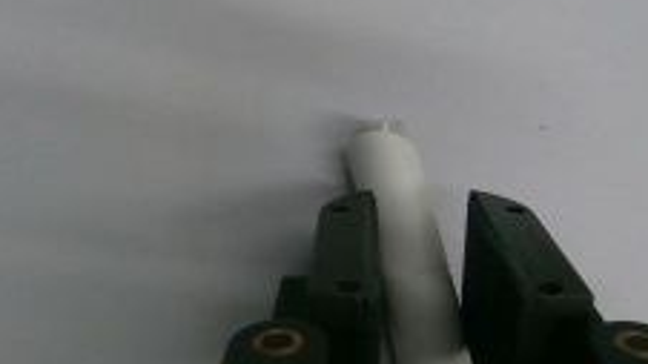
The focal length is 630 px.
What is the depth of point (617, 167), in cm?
14.9
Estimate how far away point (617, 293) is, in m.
0.14
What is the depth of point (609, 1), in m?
0.17
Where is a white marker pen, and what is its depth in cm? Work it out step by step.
Location: (405, 199)
Edges: (394, 350), (460, 332)
Apparent size = √((460 - 394)² + (350 - 332)²) = 68 px
Actual size ≈ 1.0 cm
Depth = focal length · actual size / apparent size = 630 · 1.0 / 68 = 9.3 cm
